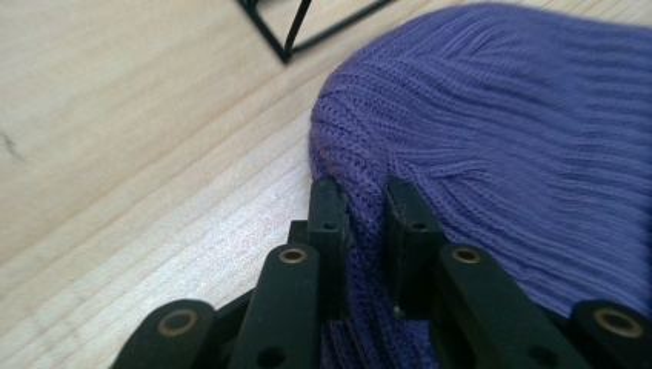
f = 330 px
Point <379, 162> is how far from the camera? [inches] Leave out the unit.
3.9
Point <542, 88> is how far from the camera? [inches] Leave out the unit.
5.3
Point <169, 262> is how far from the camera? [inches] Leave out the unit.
5.1
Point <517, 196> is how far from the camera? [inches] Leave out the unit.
4.7
